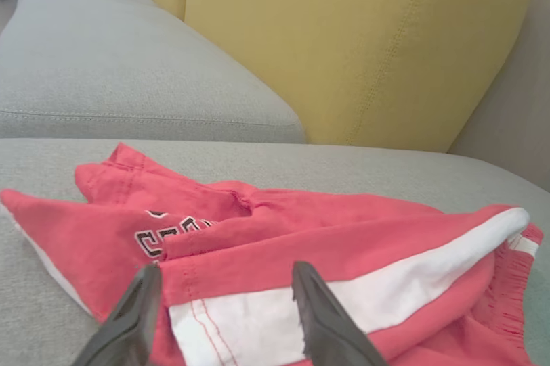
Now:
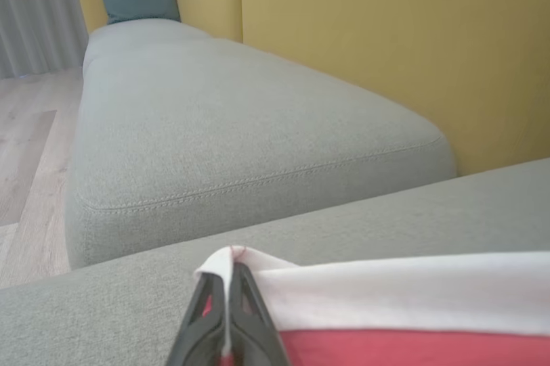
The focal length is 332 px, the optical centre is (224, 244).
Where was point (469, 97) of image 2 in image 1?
[324, 98]
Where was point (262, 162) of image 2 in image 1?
[146, 105]
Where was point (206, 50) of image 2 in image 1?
[141, 14]
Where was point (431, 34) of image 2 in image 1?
[309, 44]
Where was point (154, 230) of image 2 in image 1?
[39, 137]
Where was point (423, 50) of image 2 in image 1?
[303, 56]
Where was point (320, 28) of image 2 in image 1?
[241, 21]
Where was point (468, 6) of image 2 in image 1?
[333, 27]
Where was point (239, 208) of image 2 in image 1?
[119, 136]
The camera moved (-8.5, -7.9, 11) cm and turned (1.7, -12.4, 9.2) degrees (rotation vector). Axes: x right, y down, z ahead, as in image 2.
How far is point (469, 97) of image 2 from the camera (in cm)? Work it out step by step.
Match in image 1: (324, 98)
Lens distortion: too large to triangulate
Depth by eye ≈ 47.4 cm
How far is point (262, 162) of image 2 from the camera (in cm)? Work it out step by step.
Match in image 1: (146, 105)
Lens distortion: small
Without the rotation = (146, 105) rotated by (-1.7, 12.4, -9.2) degrees = (200, 129)
Parallax in x = 200 - 262 = -62 px
Pixels from centre = 200 - 224 = -24 px
Depth = (focal length · move right - pixels from centre · move ahead) / parallax = (332 · (-8.5) - (-24) · 11) / (-62) = (-2822 - (-264)) / (-62) = -2558 / (-62) = 41.3 cm
